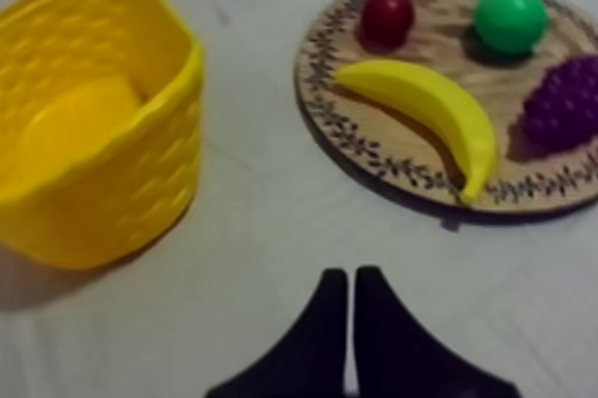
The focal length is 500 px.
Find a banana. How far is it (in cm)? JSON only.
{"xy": [399, 84], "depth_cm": 37.5}
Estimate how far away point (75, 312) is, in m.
0.306
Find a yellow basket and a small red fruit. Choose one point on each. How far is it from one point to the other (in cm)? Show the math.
Yellow basket: pixel (95, 30), depth ~ 40.4 cm
Small red fruit: pixel (387, 12), depth ~ 42.1 cm
Gap across the image ~ 26.6 cm
Depth gap = 42.1 - 40.4 = 1.7 cm
Straight-line distance = sqrt(gap across the image**2 + depth gap**2) = sqrt(26.6**2 + 1.7**2) = 26.7 cm
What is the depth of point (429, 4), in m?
0.492
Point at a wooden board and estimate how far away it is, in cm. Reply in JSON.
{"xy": [541, 184], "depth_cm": 34.2}
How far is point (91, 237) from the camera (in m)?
0.285
